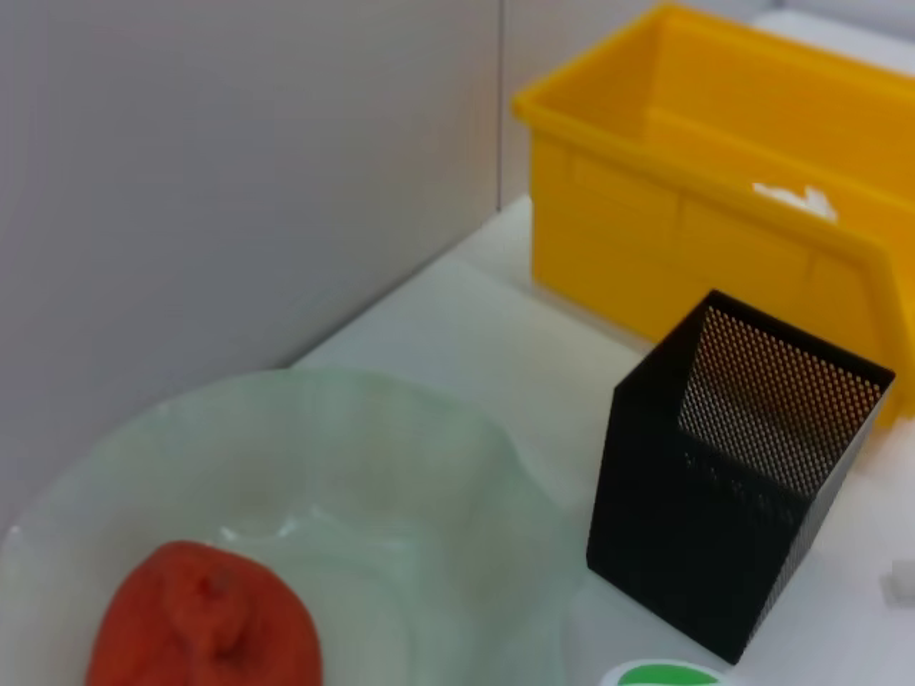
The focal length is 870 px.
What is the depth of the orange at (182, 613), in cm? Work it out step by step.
Physical size: about 7.1 cm
Edge pixels: (106, 613), (308, 613)
Size in the image = 308 - 106 = 202 px
Depth = focal length * physical size / size in the image = 870 * 7.1 / 202 = 30.6 cm
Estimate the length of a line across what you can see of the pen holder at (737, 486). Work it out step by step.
Physical size: about 12.9 cm
Edge pixels: (643, 606), (786, 324)
Size in the image = sqrt((786 - 643)^2 + (606 - 324)^2) = 316 px
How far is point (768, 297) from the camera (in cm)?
39.8
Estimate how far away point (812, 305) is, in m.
0.38
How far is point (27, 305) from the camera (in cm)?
33.0
